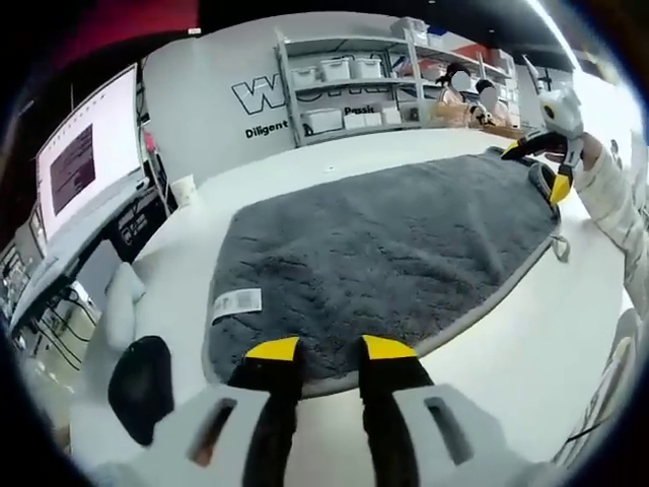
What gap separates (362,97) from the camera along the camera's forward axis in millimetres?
2378

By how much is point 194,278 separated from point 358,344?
0.206 m

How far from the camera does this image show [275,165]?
0.701m

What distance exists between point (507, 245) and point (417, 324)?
5.48 inches

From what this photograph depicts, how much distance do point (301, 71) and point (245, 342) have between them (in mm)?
2436

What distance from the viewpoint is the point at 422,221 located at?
0.226 m

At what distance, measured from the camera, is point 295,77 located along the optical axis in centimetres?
171.6

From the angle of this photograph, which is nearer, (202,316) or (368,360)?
(368,360)

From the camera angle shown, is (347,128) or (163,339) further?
(347,128)

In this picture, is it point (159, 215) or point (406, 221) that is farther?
point (159, 215)

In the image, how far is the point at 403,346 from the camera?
0.308ft

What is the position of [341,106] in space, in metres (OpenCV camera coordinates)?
(0.165, -1.787, 2.377)

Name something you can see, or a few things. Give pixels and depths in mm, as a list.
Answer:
- grey binding [481,310]: 120 mm
- white table [487,356]: 93 mm
- grey towel [385,254]: 193 mm
- label [236,303]: 166 mm

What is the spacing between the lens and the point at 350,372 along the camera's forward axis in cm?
10.9

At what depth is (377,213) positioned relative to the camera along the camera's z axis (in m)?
0.259

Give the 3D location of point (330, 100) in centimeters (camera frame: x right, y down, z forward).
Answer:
(2.0, -182.1, 230.7)

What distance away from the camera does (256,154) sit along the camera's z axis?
2.399 metres

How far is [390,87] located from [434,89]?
729 mm
